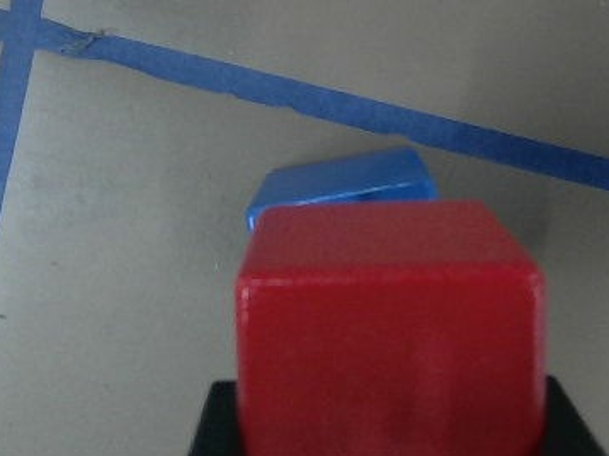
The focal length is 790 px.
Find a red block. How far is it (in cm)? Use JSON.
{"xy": [393, 378], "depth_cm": 12.7}
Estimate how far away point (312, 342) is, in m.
0.127
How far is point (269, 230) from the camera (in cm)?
15.4
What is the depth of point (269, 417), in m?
0.128
